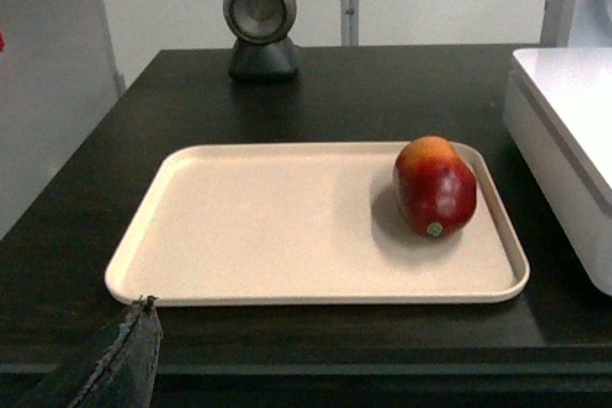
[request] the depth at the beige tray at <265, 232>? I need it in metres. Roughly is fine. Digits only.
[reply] 0.47
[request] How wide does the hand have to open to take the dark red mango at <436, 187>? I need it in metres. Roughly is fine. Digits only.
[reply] 0.06
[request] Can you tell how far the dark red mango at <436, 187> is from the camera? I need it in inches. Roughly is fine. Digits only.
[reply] 17
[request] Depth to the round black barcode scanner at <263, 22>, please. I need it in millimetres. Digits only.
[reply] 735
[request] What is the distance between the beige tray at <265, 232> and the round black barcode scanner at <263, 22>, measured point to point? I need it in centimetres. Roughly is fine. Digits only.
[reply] 36
